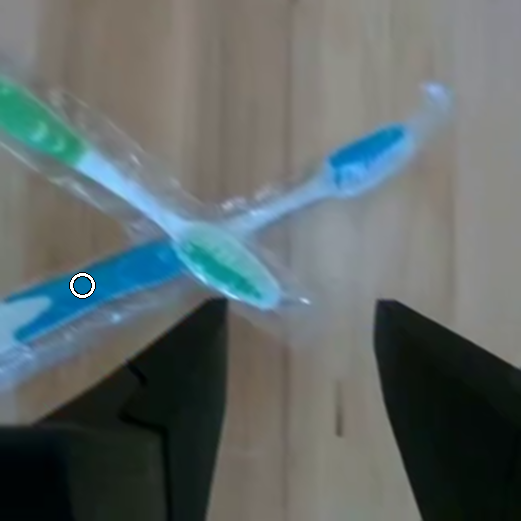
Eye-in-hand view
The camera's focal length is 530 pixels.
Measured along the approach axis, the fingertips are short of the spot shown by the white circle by 0.034 meters.
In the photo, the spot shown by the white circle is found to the left of the gripper.
